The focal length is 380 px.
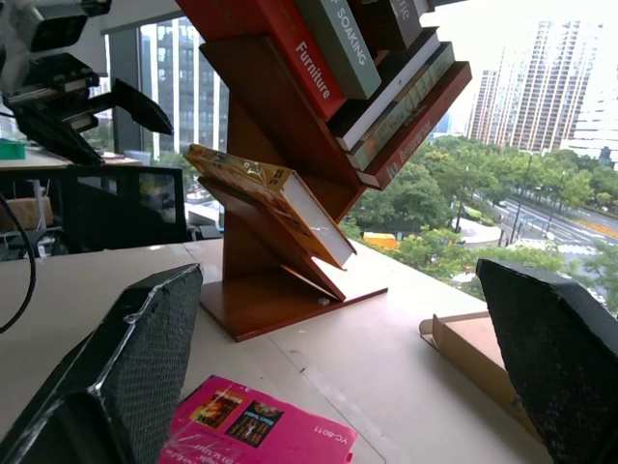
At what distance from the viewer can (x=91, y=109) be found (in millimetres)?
344

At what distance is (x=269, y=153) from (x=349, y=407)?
0.374 meters

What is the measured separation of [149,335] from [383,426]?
359mm

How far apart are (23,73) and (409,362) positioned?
1.592 ft

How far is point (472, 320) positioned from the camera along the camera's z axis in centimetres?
48.5

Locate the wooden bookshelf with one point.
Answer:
(290, 271)

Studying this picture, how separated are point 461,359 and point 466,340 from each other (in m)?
0.028

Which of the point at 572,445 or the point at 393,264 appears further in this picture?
the point at 393,264

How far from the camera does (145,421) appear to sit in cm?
6.7

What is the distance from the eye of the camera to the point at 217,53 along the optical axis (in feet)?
1.461

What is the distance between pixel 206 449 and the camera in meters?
0.306

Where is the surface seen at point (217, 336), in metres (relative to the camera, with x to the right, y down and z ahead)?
(-0.111, 0.136, 0.494)

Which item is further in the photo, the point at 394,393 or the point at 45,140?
the point at 394,393

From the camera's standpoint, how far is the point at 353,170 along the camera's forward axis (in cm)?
50.7

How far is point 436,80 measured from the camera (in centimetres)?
48.8

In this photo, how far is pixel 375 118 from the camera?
468 millimetres

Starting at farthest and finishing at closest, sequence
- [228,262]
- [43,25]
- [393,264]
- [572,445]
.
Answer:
[393,264] → [228,262] → [43,25] → [572,445]

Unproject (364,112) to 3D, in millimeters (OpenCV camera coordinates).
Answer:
(72, -141, 451)
